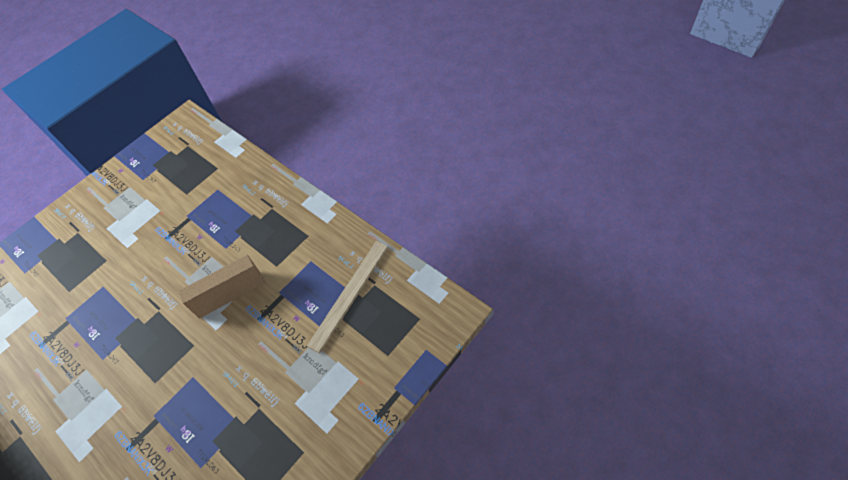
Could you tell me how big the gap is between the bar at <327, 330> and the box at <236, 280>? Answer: 6.3 inches
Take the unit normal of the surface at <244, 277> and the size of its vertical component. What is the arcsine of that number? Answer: 1°
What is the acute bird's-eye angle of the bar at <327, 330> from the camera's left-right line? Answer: 62°
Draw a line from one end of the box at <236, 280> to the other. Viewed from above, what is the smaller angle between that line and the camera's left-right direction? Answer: 31°
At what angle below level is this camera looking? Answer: 58°
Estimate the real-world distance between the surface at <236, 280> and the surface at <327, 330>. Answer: 8.1 inches
